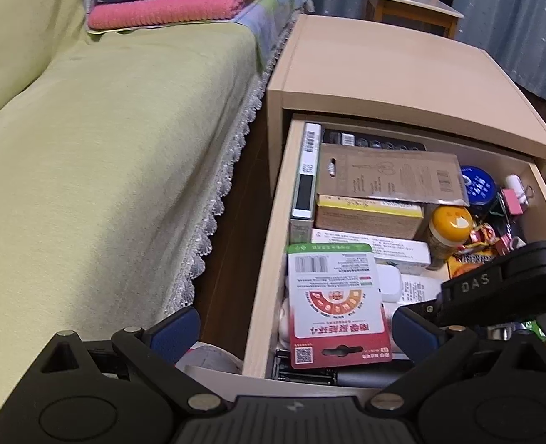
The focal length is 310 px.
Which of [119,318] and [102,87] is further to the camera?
[102,87]

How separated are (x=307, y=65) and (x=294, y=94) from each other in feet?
0.23

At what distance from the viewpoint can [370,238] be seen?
29.6 centimetres

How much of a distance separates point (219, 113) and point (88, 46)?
54.5 centimetres

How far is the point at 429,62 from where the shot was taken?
1.243 feet

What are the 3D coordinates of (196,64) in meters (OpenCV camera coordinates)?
(-0.146, -0.292, 0.517)

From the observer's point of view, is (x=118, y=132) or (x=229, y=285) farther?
(x=229, y=285)

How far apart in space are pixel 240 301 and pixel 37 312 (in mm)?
443

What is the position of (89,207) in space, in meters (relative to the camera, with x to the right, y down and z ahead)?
(-0.217, -0.020, 0.324)

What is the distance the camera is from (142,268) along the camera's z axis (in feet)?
1.25

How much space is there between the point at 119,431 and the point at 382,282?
260 millimetres

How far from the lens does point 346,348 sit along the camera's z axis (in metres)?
0.22

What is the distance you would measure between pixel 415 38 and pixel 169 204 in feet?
1.63

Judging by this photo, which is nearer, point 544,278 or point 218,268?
point 544,278

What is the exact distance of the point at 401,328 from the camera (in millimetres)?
119

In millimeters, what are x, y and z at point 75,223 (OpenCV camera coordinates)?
(-228, -3, 311)

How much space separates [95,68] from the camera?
548mm

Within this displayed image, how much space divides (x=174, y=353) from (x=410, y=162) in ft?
0.93

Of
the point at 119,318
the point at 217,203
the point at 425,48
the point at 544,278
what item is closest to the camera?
the point at 544,278

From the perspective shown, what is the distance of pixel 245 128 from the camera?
80.8 cm

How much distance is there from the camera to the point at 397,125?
337 millimetres

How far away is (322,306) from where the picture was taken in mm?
244

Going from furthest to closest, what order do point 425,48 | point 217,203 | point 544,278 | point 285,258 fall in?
point 217,203 → point 425,48 → point 285,258 → point 544,278
